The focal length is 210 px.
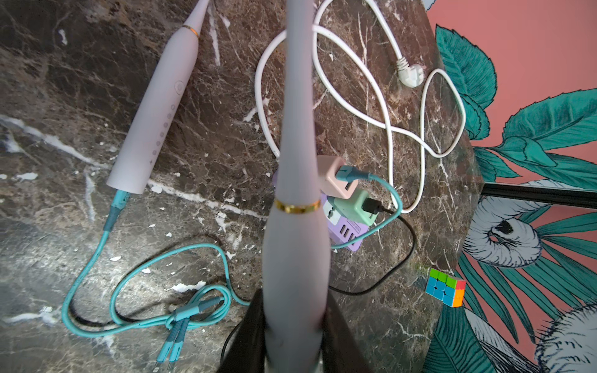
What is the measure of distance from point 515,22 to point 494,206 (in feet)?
1.73

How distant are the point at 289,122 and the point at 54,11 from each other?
0.676 feet

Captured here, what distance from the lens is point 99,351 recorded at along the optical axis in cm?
17.4

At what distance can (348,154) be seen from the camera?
316mm

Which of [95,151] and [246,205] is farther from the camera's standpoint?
[246,205]

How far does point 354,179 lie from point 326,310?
11.9 centimetres

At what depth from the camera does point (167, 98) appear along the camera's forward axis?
16.7 centimetres

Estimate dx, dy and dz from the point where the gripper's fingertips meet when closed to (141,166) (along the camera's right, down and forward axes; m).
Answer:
(-0.117, -0.061, 0.066)

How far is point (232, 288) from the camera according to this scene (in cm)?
23.1

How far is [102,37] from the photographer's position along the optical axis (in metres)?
0.16

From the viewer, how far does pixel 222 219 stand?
0.723 feet

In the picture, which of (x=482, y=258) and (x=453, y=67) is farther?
(x=482, y=258)

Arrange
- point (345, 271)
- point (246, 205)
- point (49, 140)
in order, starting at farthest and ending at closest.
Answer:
point (345, 271) → point (246, 205) → point (49, 140)

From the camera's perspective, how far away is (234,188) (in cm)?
22.4

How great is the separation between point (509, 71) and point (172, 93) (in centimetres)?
62.7

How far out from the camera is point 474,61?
454 mm

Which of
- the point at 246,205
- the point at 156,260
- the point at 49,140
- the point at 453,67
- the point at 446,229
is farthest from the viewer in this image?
the point at 446,229

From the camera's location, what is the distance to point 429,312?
0.52m

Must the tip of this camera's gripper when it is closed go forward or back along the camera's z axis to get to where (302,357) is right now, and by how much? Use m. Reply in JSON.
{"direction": "back", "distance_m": 0.025}

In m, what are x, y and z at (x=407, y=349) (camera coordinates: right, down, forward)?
(0.257, 0.354, 0.468)

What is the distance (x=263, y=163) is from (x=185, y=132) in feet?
0.28

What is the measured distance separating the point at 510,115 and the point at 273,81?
607mm

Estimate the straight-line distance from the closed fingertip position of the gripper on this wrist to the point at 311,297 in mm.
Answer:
35

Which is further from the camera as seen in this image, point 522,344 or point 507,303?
point 507,303

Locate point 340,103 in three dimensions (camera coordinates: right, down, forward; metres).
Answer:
(0.067, -0.103, 0.297)

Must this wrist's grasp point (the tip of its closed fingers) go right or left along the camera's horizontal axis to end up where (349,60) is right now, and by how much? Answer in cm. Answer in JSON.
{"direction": "right", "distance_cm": 8.1}

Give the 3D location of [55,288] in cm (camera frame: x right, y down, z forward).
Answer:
(-17.9, 7.6, 15.7)
